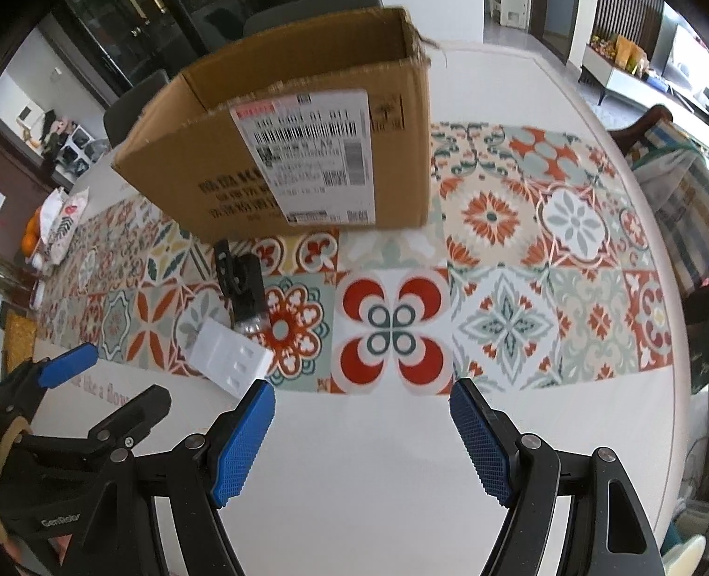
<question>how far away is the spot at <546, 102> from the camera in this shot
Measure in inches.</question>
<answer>Its depth is about 10.9 inches.</answer>
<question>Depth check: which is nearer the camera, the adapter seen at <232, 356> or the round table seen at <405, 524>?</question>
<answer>The nearer one is the round table.</answer>
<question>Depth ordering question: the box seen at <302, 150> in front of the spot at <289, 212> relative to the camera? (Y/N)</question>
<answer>Y</answer>
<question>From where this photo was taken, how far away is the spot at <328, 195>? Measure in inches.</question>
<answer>Roughly 7.9 inches.</answer>
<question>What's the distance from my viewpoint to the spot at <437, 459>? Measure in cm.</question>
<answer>17.2 centimetres from the camera.</answer>
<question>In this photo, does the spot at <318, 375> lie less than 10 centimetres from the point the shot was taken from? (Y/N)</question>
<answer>N</answer>
